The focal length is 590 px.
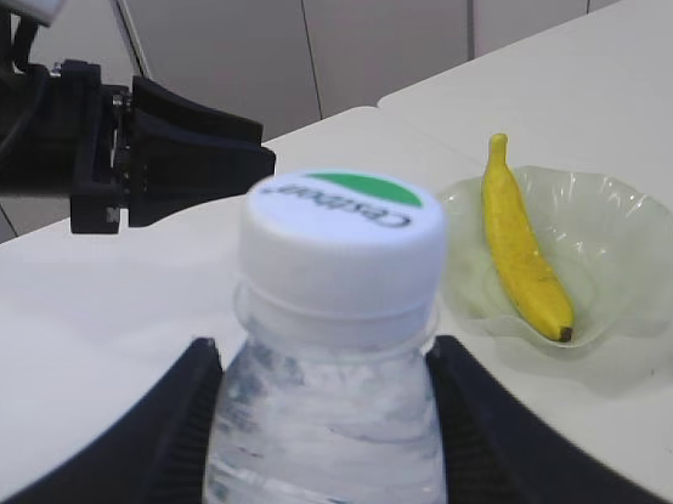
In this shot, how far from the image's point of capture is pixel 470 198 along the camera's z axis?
57.4cm

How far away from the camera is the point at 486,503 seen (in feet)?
0.262

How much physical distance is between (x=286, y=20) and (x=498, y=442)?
5.064 feet

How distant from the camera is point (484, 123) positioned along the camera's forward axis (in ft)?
2.555

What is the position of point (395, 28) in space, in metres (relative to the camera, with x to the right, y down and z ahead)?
(0.157, -0.597, 1.576)

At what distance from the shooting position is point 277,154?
2.626ft

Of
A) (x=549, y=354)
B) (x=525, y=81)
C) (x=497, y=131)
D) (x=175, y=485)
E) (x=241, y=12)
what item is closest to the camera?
(x=175, y=485)

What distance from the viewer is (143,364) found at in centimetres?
52.9

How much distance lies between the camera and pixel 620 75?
0.826 m

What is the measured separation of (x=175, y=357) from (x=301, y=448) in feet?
1.522

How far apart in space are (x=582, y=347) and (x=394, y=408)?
0.426m

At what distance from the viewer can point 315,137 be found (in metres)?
0.822

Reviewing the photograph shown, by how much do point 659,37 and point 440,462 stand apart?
1002 mm

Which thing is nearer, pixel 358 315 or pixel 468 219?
pixel 358 315

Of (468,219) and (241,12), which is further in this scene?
(241,12)

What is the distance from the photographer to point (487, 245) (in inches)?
22.21

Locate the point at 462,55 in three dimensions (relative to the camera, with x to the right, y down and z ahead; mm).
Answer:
(350, -548, 1651)
